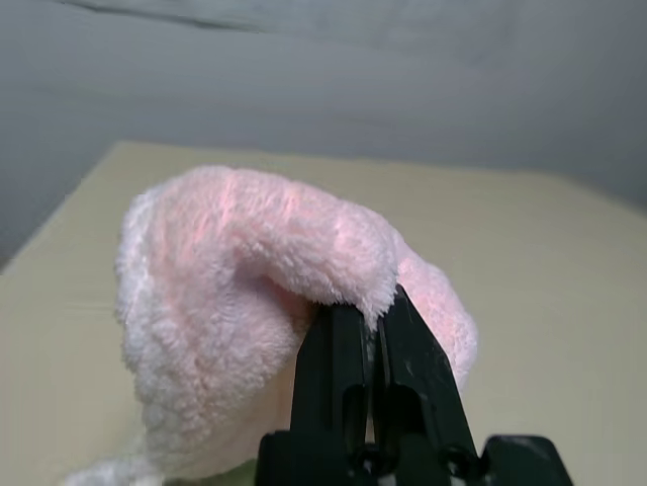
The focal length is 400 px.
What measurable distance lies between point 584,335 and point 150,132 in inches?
42.48

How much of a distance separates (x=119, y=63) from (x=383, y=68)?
2.248 ft

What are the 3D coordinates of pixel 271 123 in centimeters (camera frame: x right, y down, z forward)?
(-14.6, -35.1, 111.4)

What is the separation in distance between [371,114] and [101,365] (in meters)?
1.007

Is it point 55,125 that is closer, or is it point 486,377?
point 486,377

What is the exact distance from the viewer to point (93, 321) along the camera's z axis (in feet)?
1.122

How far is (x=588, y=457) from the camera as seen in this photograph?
0.298 meters

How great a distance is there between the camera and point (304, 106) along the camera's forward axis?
3.628 feet

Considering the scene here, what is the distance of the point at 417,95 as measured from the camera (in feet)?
3.700

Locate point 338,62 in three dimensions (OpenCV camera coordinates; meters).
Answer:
(0.040, -0.500, 1.065)

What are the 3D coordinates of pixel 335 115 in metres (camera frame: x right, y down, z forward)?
(0.033, -0.375, 1.127)

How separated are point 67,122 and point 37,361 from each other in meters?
0.962

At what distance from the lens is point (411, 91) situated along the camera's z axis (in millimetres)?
1122

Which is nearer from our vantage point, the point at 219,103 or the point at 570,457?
the point at 570,457

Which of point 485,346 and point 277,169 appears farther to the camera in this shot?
point 277,169

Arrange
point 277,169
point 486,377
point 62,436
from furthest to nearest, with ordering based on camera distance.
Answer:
point 277,169 > point 486,377 > point 62,436

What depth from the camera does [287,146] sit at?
3.773 ft

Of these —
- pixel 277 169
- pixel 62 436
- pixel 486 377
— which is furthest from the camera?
pixel 277 169

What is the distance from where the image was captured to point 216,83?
3.445 ft

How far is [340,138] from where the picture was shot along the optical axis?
1.158m

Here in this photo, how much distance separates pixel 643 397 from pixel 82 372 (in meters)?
0.488

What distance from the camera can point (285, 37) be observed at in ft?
3.357

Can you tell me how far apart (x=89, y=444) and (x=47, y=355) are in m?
0.098
